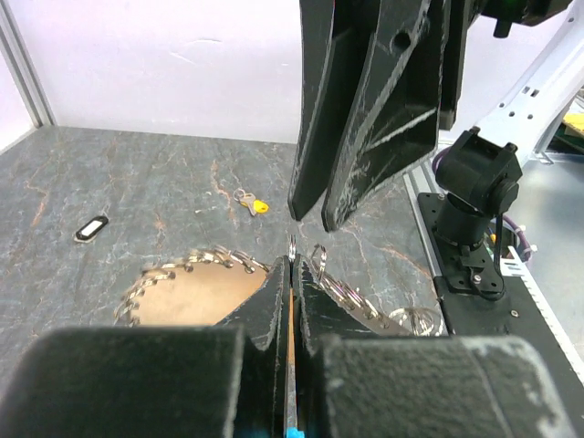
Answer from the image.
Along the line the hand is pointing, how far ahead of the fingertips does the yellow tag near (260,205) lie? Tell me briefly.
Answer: 28.0 cm more.
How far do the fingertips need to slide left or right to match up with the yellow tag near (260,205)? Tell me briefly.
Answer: 5.3 cm left, roughly.
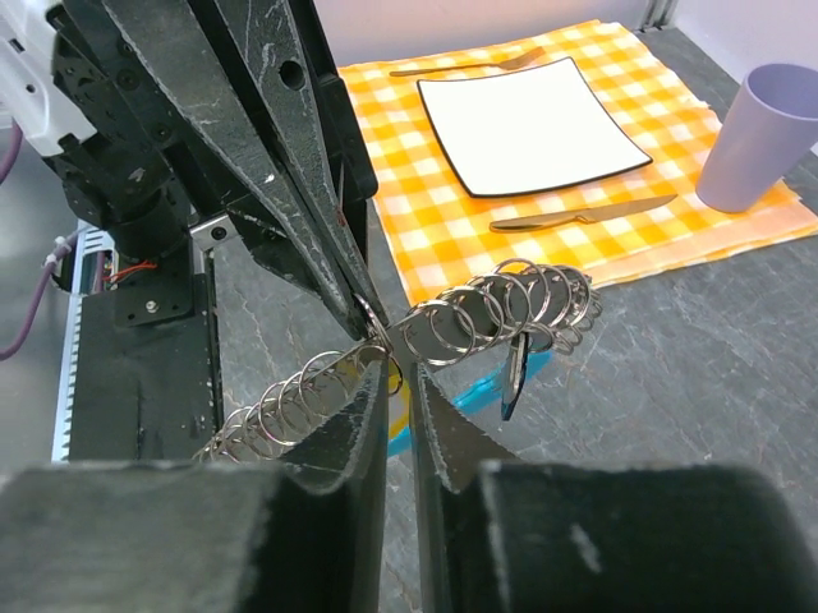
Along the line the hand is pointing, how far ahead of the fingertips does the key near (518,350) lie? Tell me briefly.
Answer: 1.1 cm more.
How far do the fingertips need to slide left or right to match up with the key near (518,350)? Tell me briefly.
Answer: 3.7 cm right, roughly.
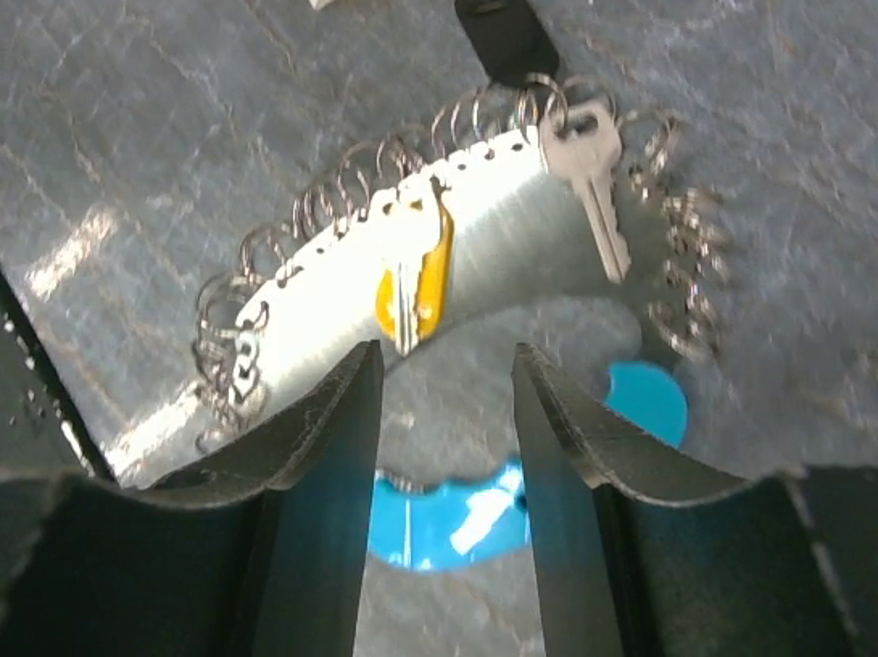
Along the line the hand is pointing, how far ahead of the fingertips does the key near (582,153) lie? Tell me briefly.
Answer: 7.2 cm more.
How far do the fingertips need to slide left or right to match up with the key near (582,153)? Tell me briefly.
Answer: 4.1 cm right, roughly.
